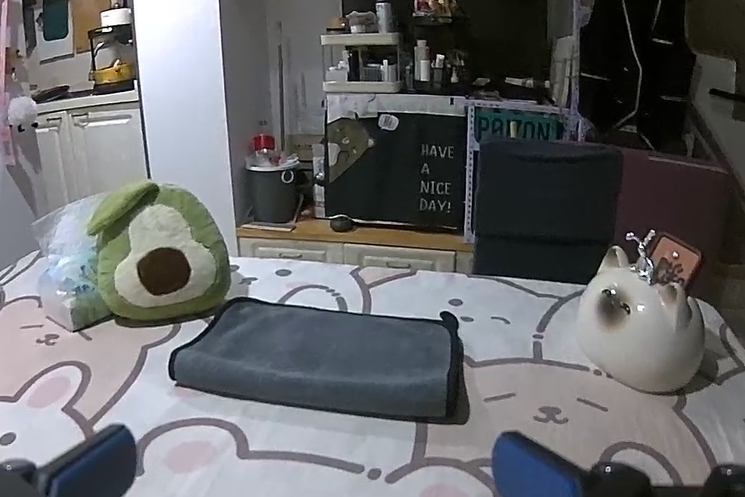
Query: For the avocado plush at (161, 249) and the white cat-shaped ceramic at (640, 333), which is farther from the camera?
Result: the avocado plush
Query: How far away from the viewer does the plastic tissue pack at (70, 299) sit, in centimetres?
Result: roughly 68 cm
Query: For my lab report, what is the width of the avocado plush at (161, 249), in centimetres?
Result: roughly 17 cm
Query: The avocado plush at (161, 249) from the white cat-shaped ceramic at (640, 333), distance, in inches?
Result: roughly 23 in
